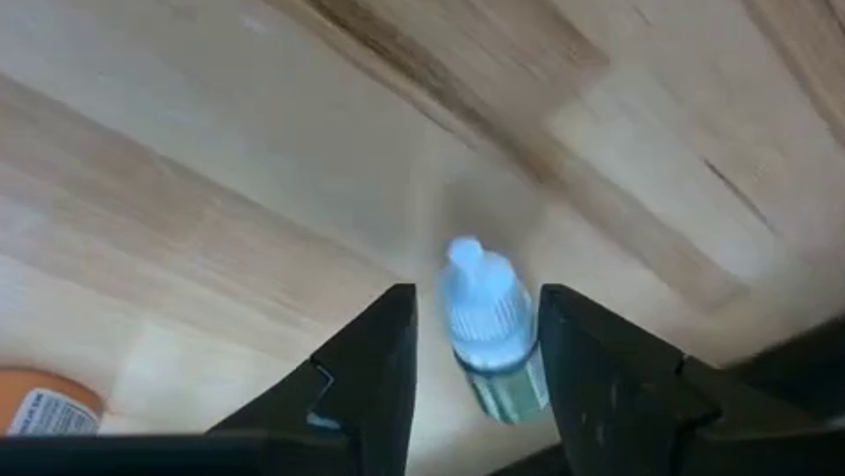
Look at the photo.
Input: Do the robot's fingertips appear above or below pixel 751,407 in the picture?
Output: above
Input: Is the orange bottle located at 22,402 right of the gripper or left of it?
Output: left
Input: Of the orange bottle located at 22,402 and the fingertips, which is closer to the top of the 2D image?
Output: the fingertips
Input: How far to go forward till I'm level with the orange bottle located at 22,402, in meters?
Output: 0.016
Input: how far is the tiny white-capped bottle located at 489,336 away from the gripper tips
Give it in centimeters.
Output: 0.5
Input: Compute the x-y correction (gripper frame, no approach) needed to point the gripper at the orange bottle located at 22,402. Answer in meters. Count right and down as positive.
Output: (-0.108, 0.033)
